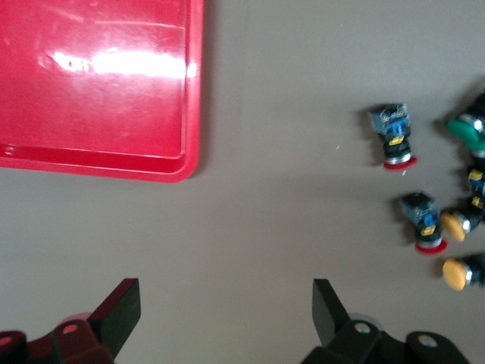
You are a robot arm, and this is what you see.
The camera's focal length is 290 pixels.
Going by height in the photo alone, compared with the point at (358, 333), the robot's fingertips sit higher.
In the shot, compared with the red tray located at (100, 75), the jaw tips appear lower.
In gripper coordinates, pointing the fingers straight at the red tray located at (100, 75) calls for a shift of 0.168 m to the left and 0.179 m up.
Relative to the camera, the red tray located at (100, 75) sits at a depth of 0.358 m.
